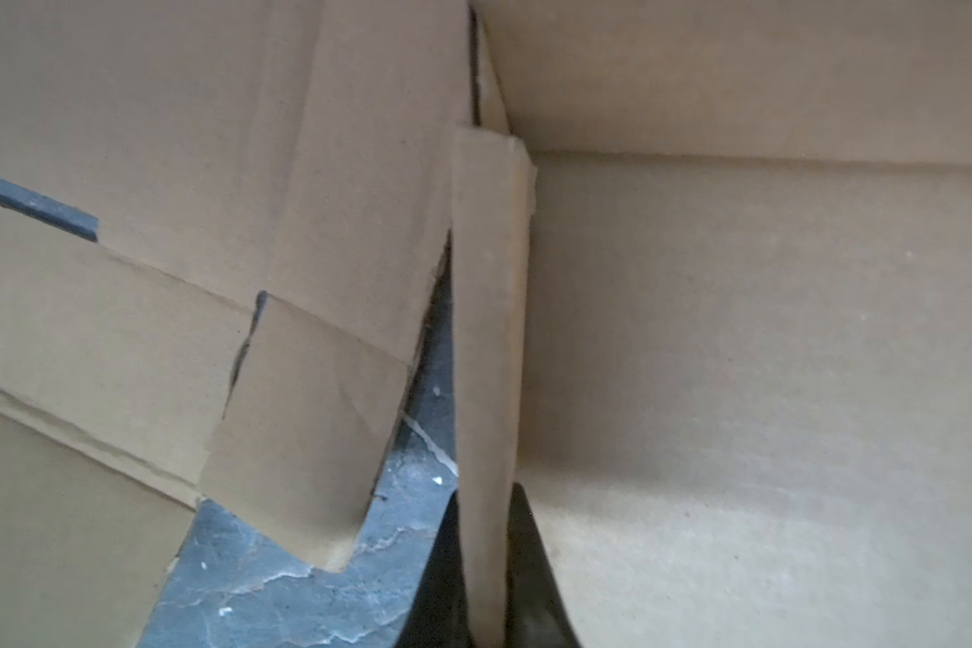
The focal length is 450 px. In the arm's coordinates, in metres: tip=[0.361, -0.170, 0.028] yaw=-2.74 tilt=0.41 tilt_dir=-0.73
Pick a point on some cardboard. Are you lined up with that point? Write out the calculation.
Cardboard: pixel (193, 62)
Going straight down, the gripper lands at: (483, 522)
Gap right in the picture ≈ -0.075 m
Gap up in the picture ≈ 0.095 m
Picture right, in the arm's axes = (cos(yaw), sin(yaw)) = (cos(-2.74), sin(-2.74)) = (-0.920, -0.391)
Picture up, in the arm's axes = (-sin(yaw), cos(yaw)) = (0.391, -0.920)
Move = gap right * picture right + gap up * picture up = -0.075 * (-0.920, -0.391) + 0.095 * (0.391, -0.920) = (0.106, -0.058) m
Goal = tip + move = (0.361, -0.170) + (0.106, -0.058) = (0.467, -0.228) m
Length of the move = sqrt(0.106^2 + (-0.058)^2) = 0.121 m
Lined up (within 0.02 m)? 0.121 >= 0.02, so no
